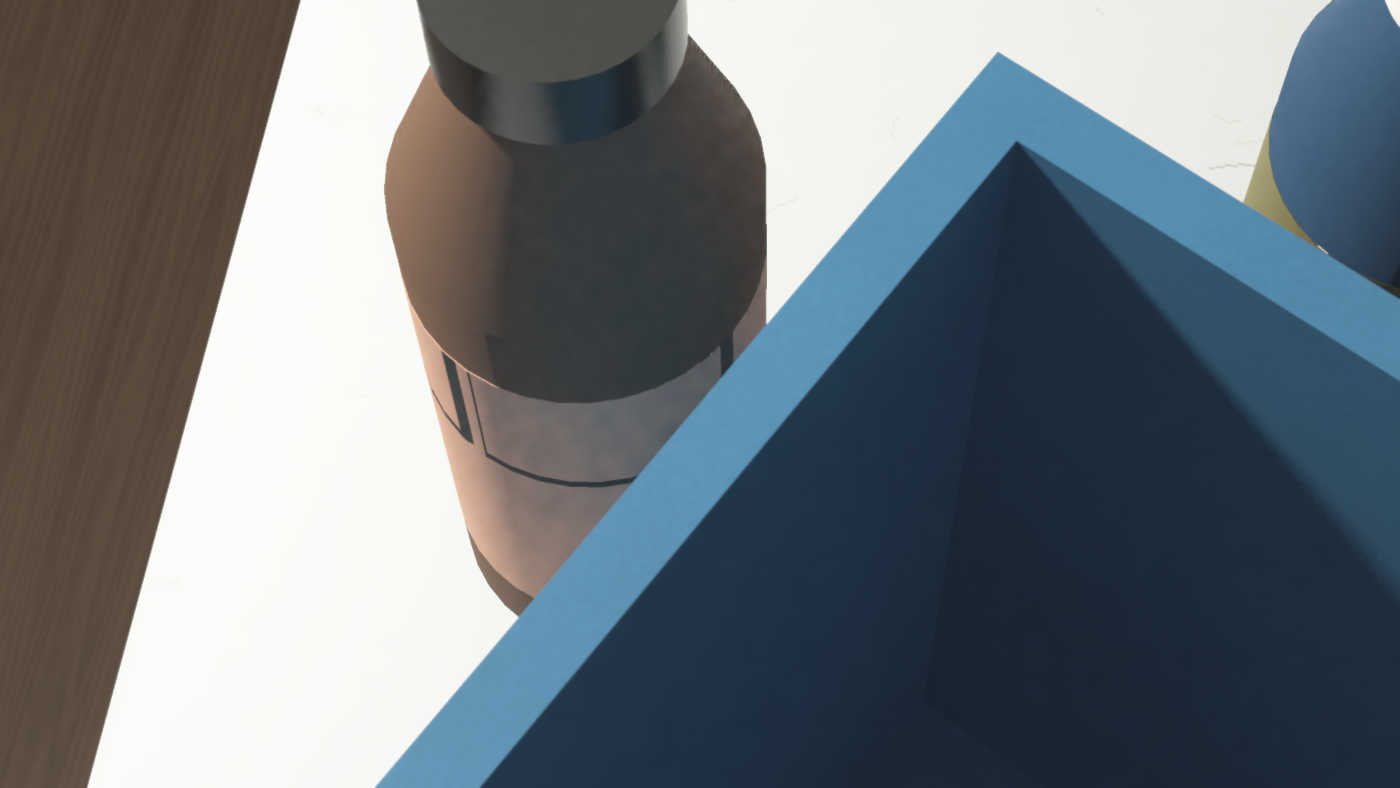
Q: The spot at (883, 710) farther than the spot at (876, 349) by? Tell me briefly.
A: About 12 centimeters further away.
Q: how far is the bottle seen at (570, 256) from the spot at (876, 349) in real life
Answer in a sentence.
A: That's roughly 6 centimeters.
Q: Depth reading at the bottle seen at (570, 256)? Tell me briefly.
A: Approximately 31 centimeters.
